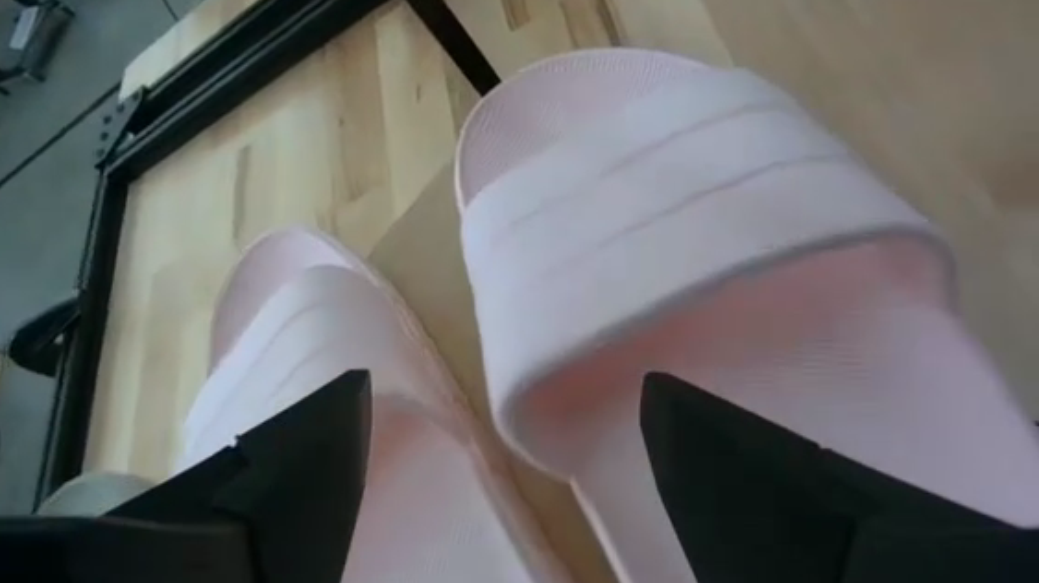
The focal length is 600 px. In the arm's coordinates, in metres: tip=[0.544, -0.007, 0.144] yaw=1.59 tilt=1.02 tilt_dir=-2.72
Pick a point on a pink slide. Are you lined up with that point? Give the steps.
Pink slide: pixel (696, 248)
Where the gripper would land if lowered straight down: (615, 467)
Gap right in the image ~ 0.036 m
Gap up in the image ~ 0.029 m
Image right, in the arm's axes = (cos(yaw), sin(yaw)) = (cos(1.59), sin(1.59)) = (-0.019, 1.000)
Image up, in the arm's axes = (-sin(yaw), cos(yaw)) = (-1.000, -0.019)
Move = gap right * image right + gap up * image up = 0.036 * (-0.019, 1.000) + 0.029 * (-1.000, -0.019) = (-0.030, 0.035) m
New position = tip + move = (0.544, -0.007) + (-0.030, 0.035) = (0.514, 0.028) m
Length of the move = sqrt((-0.030)**2 + 0.035**2) = 0.046 m
Lined up (within 0.02 m)? 0.046 >= 0.02, so no
